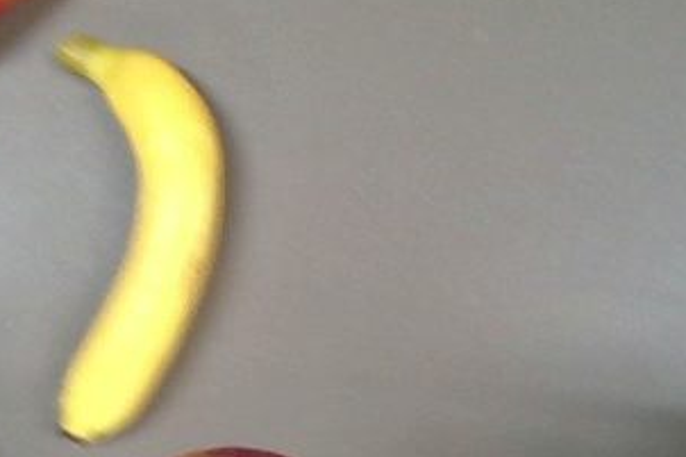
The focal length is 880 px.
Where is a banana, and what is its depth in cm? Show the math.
Position in the image: (130, 344)
Opposite edges: (140, 50), (142, 412)
Apparent size = √((142 - 140)² + (412 - 50)²) = 362 px
True size ≈ 16.8 cm
Depth = focal length × true size / apparent size = 880 × 16.8 / 362 = 40.8 cm
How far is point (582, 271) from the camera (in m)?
0.424
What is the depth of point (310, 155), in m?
0.426
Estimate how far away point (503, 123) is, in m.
0.420
